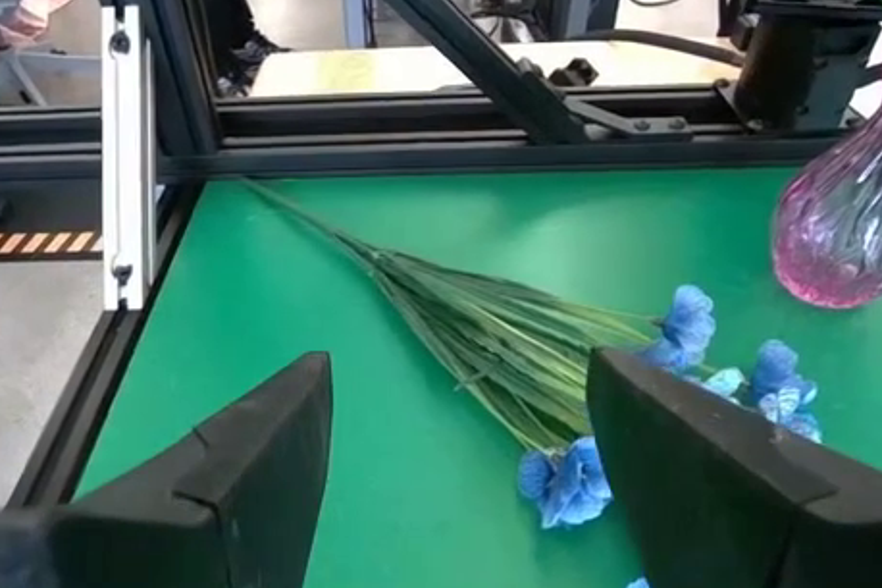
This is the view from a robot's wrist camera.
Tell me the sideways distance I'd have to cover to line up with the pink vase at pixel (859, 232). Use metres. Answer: right: 0.178
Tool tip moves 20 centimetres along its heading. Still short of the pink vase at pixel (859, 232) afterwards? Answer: No.
